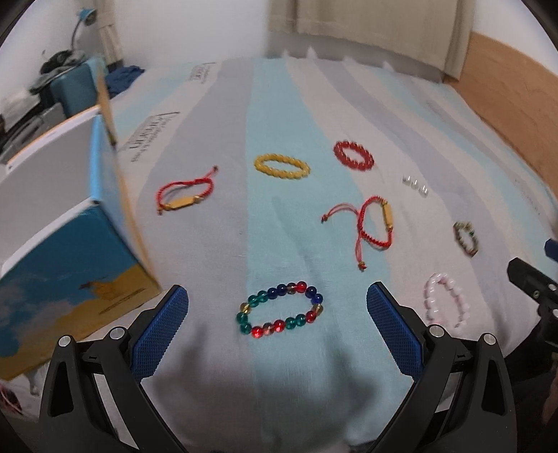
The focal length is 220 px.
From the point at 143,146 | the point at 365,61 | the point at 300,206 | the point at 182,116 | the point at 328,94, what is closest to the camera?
the point at 300,206

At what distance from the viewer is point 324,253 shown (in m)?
0.22

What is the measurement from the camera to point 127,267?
13.7 centimetres

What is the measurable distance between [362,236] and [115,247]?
9.19 inches

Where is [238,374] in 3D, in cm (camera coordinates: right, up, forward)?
(-3.2, -11.8, 14.4)

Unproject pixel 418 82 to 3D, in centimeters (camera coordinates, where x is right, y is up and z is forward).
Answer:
(81.2, 84.0, 88.3)

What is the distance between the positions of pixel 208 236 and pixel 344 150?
266mm

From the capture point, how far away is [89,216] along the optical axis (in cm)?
9.4

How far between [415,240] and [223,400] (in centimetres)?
26.2

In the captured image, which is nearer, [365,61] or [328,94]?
[328,94]

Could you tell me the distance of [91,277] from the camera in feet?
0.38

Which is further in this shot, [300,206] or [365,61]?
[365,61]

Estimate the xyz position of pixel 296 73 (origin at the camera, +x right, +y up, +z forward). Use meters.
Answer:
(0.075, 0.642, 0.761)

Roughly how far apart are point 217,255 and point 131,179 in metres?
0.21

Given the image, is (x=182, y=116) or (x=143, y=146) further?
(x=182, y=116)

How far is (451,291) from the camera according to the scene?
0.612 feet

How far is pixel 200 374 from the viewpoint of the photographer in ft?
0.46

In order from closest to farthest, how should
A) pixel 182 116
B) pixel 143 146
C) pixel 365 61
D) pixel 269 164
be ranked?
pixel 269 164 < pixel 143 146 < pixel 182 116 < pixel 365 61

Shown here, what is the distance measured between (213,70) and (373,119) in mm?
744

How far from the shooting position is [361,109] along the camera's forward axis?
53.1 centimetres

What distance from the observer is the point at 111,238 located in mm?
114

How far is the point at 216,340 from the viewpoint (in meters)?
0.16

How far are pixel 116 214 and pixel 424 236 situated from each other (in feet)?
1.06
